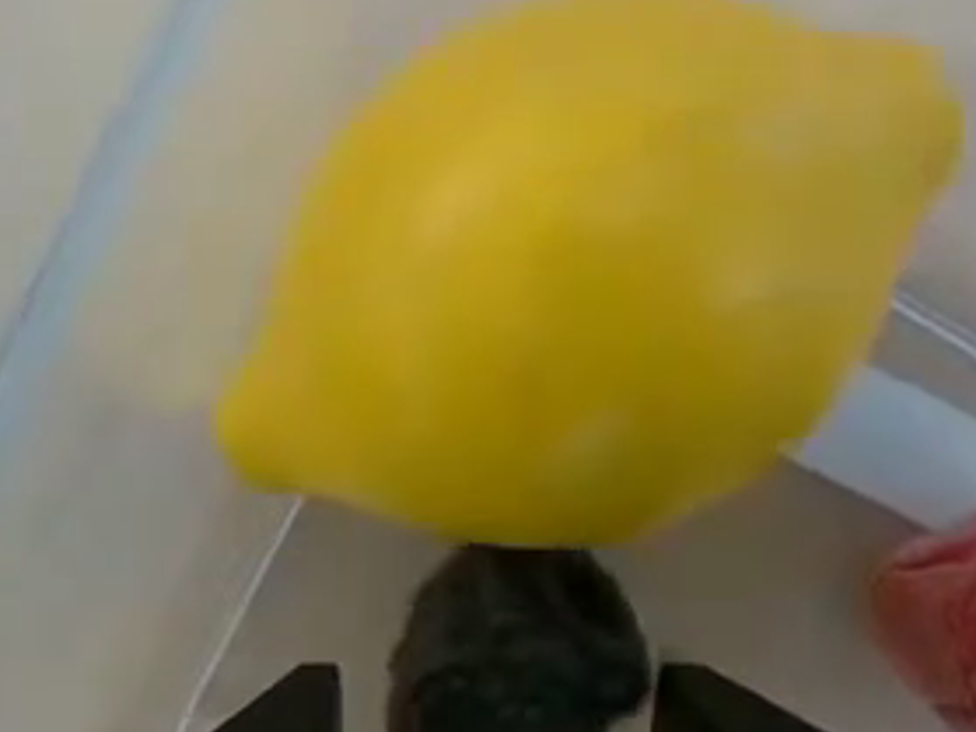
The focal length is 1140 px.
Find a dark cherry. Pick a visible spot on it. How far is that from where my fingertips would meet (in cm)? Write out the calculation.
Where the fingertips would meet: at (472, 717), depth ≈ 11.0 cm
Dark cherry: at (515, 656), depth ≈ 9.8 cm
Forward = object depth − fingertip depth = 9.8 − 11.0 = -1.2 cm
Right of the fingertips ≈ 0.3 cm
Down from the fingertips ≈ -0.7 cm
Straight-line distance = √(forward² + right² + down²) = √((-1.2)² + 0.3² + (-0.7)²) = 1.4 cm
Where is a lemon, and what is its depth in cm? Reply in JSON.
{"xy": [596, 257], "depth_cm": 8.1}
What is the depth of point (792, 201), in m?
0.081
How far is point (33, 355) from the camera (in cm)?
11.8
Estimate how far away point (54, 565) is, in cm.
12.2
